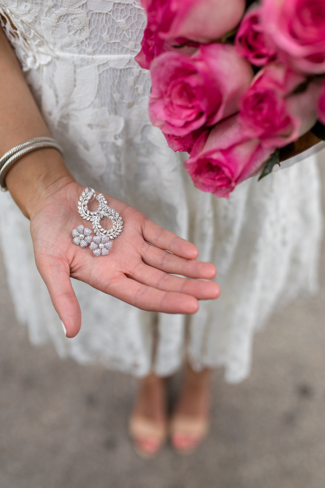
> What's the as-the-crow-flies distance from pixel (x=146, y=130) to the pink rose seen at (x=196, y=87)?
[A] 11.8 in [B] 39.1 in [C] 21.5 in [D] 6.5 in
D
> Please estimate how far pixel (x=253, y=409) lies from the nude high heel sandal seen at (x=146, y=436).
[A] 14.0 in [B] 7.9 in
B
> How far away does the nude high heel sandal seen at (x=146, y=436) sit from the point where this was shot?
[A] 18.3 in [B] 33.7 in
B
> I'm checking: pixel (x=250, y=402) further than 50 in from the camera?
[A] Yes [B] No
B
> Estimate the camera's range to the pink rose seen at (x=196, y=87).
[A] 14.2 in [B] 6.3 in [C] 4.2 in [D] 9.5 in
A
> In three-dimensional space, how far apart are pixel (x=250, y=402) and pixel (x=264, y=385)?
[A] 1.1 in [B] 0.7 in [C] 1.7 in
C
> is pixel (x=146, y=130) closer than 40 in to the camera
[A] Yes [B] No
A
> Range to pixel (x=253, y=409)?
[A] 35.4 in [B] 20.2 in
A
